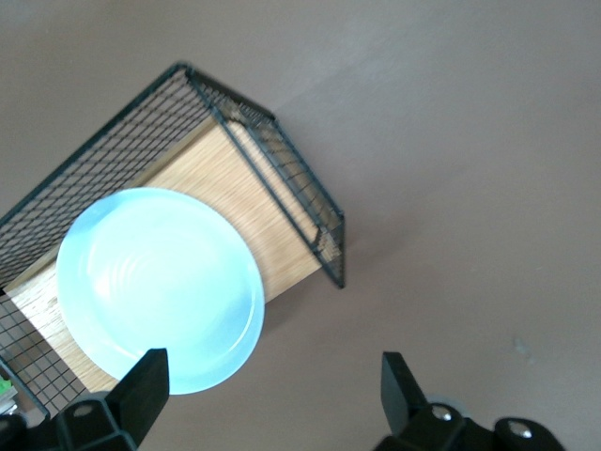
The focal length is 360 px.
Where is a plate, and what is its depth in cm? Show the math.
Position in the image: (157, 272)
Endpoints: (57, 260), (263, 317)
Apparent span = √((263 − 57)² + (317 − 260)²) = 214 px
True span ≈ 18.9 cm
Depth = focal length × true span ÷ apparent span = 360 × 18.9 ÷ 214 = 31.8 cm
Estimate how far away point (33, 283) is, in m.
0.348
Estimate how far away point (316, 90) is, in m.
0.430
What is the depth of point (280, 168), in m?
0.276
